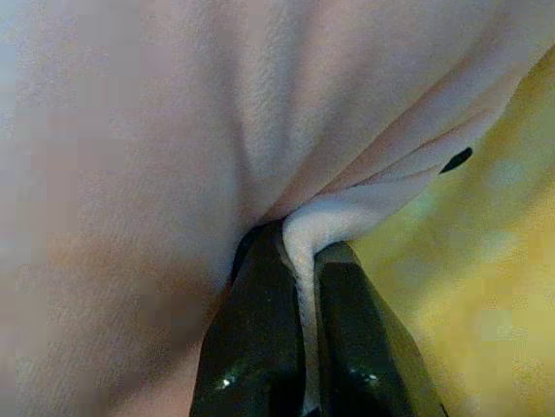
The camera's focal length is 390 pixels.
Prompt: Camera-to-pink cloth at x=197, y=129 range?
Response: 6.5cm.

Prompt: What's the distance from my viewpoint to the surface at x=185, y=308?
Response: 7.4cm.

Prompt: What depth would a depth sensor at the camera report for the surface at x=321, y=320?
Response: 6.8cm.

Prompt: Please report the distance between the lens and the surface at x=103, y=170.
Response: 6.2cm.

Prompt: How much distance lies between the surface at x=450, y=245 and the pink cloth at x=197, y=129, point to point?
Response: 8.1cm.

